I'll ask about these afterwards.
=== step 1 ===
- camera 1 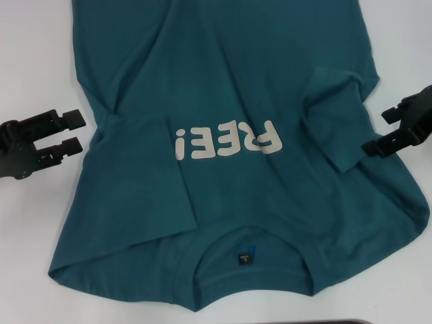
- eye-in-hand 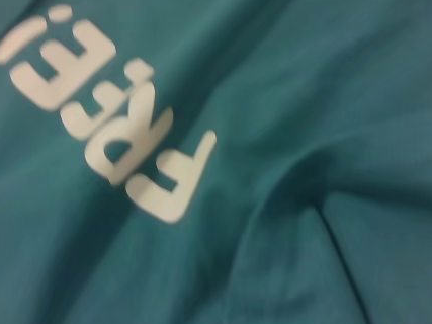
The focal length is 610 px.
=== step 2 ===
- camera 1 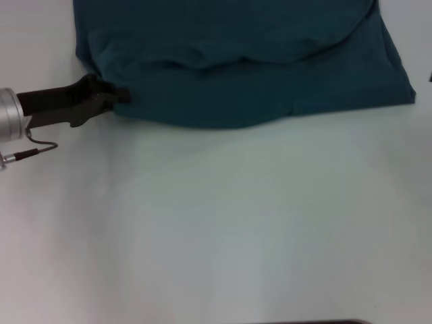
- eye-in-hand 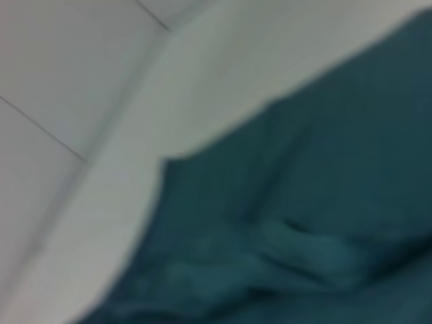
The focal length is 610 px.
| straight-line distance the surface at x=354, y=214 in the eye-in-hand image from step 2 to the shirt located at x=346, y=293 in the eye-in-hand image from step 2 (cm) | 7.3 |
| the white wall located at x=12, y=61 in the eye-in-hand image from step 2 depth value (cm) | 114.0 |
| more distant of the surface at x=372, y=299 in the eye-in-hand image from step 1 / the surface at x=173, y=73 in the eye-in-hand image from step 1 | surface at x=173, y=73 in the eye-in-hand image from step 1 |
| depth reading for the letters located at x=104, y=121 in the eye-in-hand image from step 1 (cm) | 29.7 |
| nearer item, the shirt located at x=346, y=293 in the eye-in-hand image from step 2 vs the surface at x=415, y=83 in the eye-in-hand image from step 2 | shirt located at x=346, y=293 in the eye-in-hand image from step 2 |
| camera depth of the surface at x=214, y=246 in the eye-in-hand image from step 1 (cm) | 25.8 |
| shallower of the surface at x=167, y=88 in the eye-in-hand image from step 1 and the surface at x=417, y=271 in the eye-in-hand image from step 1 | surface at x=417, y=271 in the eye-in-hand image from step 1 |
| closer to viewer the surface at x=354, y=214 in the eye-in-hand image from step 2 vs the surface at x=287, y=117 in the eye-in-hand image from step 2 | surface at x=354, y=214 in the eye-in-hand image from step 2 |
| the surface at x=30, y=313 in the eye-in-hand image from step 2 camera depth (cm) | 89.0 |
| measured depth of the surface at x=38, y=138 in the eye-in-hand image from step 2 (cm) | 113.1 |
